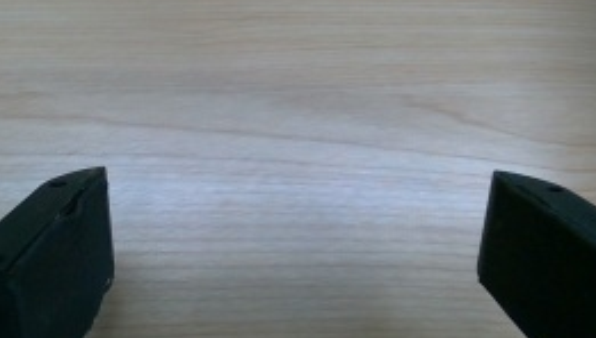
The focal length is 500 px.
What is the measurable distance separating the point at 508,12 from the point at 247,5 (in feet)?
0.284

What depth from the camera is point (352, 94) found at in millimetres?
145

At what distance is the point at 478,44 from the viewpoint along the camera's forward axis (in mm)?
162

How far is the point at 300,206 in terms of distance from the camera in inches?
5.03

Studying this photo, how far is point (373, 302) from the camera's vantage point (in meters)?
0.122

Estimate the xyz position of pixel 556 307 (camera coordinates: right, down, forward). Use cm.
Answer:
(3.9, 2.1, 8.0)

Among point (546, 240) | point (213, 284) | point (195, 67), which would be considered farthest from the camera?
point (195, 67)

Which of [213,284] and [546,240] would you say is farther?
[213,284]

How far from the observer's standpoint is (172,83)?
133mm

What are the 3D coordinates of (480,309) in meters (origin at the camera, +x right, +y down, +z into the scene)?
(0.045, 0.035, 0.128)

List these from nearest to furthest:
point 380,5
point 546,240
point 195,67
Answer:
point 546,240 → point 195,67 → point 380,5

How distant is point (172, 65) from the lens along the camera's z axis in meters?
0.135

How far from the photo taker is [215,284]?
4.55 inches

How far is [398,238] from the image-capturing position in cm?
13.0

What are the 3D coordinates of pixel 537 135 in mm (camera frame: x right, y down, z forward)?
(70, -10, 153)

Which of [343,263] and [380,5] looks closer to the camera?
[343,263]

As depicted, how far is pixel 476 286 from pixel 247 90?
7.9cm

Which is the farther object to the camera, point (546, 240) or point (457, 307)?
point (457, 307)

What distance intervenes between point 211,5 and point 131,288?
0.279 feet

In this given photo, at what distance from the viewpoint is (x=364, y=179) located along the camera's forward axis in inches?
5.31

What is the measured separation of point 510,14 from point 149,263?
139 mm

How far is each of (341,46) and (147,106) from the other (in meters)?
0.060

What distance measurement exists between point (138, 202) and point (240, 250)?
0.028 metres
